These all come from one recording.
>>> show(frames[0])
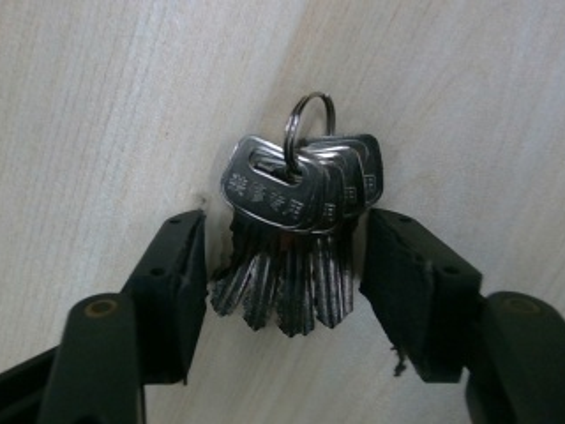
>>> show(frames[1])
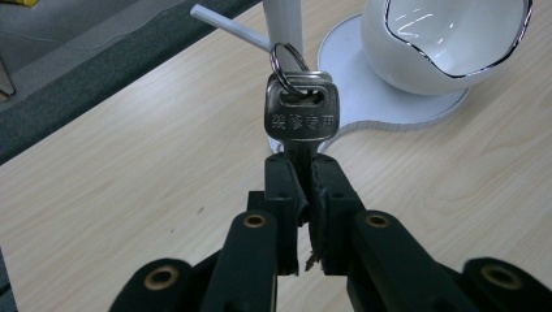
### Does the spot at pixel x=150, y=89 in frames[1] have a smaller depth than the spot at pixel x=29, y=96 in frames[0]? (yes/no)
no

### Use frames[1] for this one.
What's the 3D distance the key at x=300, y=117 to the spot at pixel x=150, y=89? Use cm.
29.4 cm

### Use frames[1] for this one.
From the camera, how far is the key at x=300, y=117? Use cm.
11.0 cm

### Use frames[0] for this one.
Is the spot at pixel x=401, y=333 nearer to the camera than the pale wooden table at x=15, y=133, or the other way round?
the spot at pixel x=401, y=333

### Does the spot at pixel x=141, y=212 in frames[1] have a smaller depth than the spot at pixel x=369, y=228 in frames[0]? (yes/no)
no

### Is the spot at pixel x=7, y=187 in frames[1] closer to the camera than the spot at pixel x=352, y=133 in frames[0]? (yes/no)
no

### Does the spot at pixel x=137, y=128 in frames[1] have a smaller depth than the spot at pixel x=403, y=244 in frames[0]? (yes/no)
no

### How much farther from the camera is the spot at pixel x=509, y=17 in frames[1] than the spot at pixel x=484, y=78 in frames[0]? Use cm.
14.9 cm

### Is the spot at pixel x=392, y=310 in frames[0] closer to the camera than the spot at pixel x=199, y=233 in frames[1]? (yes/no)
yes

